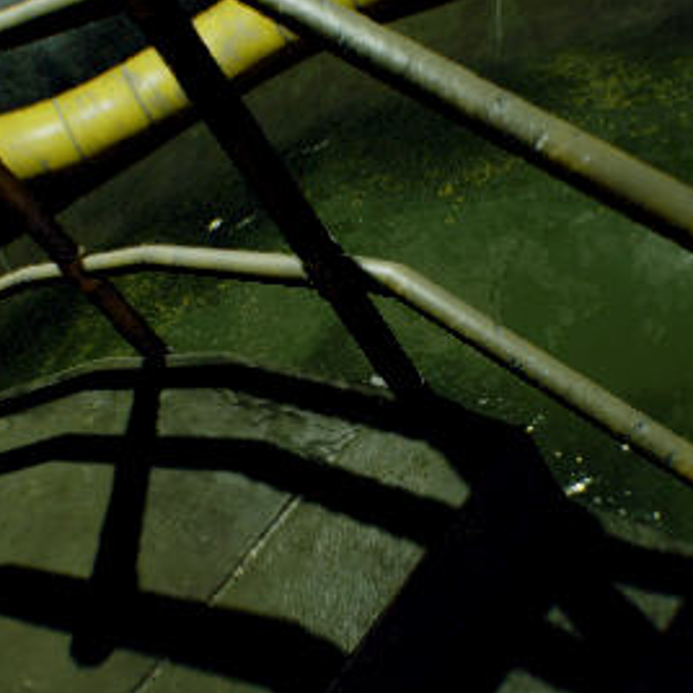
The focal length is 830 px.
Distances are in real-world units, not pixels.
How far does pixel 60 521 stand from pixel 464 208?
2439mm

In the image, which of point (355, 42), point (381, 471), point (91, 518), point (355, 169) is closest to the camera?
point (355, 42)

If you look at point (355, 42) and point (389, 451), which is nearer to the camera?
point (355, 42)

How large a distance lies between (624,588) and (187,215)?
3.82 m

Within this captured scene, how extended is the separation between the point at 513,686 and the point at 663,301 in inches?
71.4

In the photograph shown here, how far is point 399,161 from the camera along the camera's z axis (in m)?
3.87

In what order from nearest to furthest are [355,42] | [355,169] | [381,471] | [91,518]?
[355,42] → [381,471] → [91,518] → [355,169]

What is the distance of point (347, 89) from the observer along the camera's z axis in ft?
14.5

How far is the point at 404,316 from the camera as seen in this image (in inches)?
128

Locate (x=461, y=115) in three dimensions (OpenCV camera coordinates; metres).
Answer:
(0.10, -0.21, 0.75)

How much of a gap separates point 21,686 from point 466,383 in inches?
70.6

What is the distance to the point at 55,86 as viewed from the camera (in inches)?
196

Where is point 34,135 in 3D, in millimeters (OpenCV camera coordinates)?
(-1705, -1151, 4604)

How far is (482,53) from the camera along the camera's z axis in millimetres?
3977

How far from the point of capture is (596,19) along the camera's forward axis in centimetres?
362

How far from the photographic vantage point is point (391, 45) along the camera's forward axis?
0.77 meters

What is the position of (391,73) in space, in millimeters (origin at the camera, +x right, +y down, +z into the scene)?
(43, -252, 773)

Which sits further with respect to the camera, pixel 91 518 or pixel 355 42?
pixel 91 518

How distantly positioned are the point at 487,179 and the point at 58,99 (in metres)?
2.67

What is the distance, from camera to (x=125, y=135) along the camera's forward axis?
4737 millimetres

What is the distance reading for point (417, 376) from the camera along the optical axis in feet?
4.54

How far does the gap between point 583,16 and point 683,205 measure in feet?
11.1

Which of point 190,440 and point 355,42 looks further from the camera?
point 190,440
